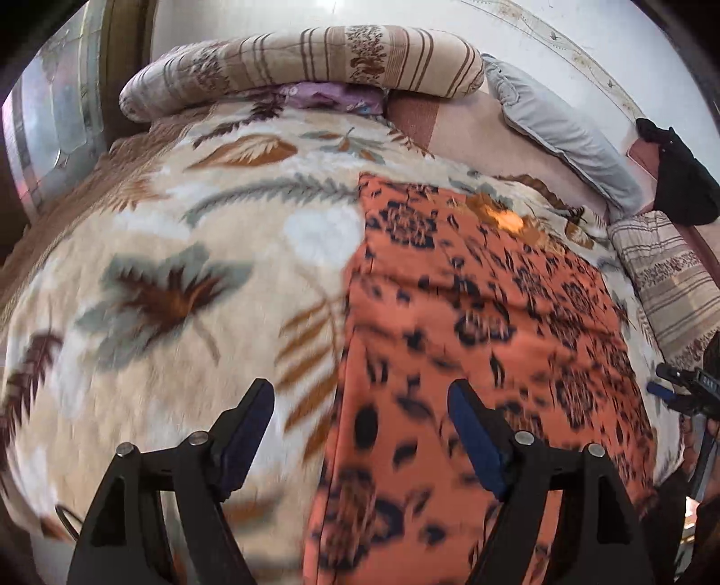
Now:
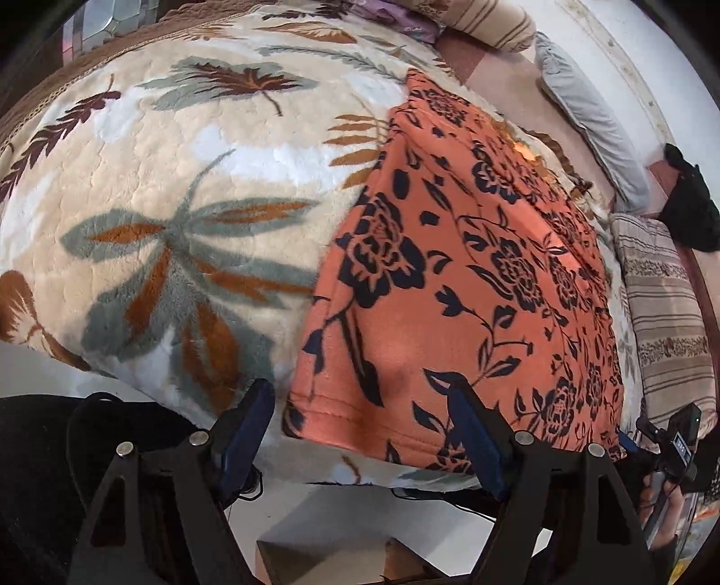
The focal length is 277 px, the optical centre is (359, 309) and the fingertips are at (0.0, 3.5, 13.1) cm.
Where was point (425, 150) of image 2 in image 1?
[394, 333]
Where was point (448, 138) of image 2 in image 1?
[418, 298]
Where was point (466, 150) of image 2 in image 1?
[444, 298]
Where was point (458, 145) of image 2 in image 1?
[433, 297]
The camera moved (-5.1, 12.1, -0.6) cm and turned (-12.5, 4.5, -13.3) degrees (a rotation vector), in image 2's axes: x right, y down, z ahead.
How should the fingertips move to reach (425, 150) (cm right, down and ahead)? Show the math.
Same point in image 1: (394, 333)
Lens distortion: too large to triangulate
Depth ≈ 21.8 cm
Right of the camera ≈ 6.1 cm
Down from the camera ≈ -14.6 cm
From the fingertips = (right, down, depth) - fingertips = (6.1, -14.6, 21.8) - (0.0, 3.5, 13.1) = (6.1, -18.1, 8.7) cm
Between the fingers? no
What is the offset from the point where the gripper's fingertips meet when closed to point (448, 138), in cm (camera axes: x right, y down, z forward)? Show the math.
Same point in image 1: (418, 298)
Lens distortion: too large to triangulate
Depth ≈ 22.3 cm
Right of the camera ≈ 8.7 cm
Down from the camera ≈ -16.7 cm
From the fingertips = (right, down, depth) - fingertips = (8.7, -16.7, 22.3) - (0.0, 3.5, 13.1) = (8.7, -20.2, 9.2) cm
Between the fingers? no
